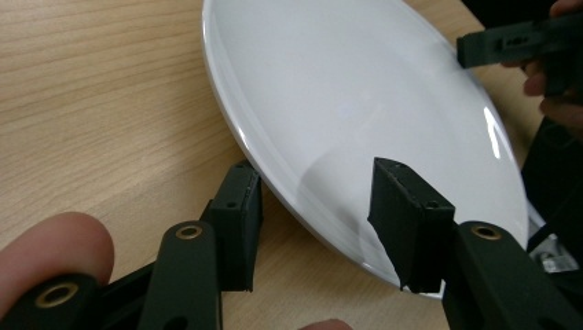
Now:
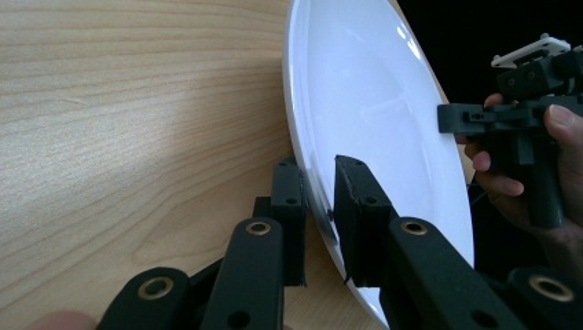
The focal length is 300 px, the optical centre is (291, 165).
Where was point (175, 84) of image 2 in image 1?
[75, 92]
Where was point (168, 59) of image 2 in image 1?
[65, 66]
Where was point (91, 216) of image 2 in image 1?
out of view
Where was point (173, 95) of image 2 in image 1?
[72, 105]
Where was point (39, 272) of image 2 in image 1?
out of view
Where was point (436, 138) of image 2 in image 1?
[451, 86]
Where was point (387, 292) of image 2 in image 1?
on the gripper
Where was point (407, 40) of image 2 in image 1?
out of view
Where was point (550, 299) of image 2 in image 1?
on the gripper
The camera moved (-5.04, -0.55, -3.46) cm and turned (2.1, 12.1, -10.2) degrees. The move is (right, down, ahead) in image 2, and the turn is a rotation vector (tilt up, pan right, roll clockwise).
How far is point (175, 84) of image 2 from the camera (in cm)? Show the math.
Same point in image 1: (75, 92)
Lens distortion: small
Without the rotation = (75, 92) rotated by (-2.1, -12.1, 10.2) degrees = (-16, 40)
Parallax in x = -16 - 175 = -191 px
Pixels from centre = -16 - 291 = -307 px
Depth = (focal length · move right - pixels from centre · move ahead) / parallax = (300 · (-5.04) - (-307) · (-3.46)) / (-191) = (-1512 - 1062.22) / (-191) = -2574.22 / (-191) = 13.5 cm
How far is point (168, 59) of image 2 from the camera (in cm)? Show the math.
Same point in image 1: (65, 66)
Lens distortion: small
Without the rotation = (65, 66) rotated by (-2.1, -12.1, 10.2) degrees = (-23, 7)
Parallax in x = -23 - 168 = -191 px
Pixels from centre = -23 - 291 = -314 px
Depth = (focal length · move right - pixels from centre · move ahead) / parallax = (300 · (-5.04) - (-314) · (-3.46)) / (-191) = (-1512 - 1086.44) / (-191) = -2598.44 / (-191) = 13.6 cm
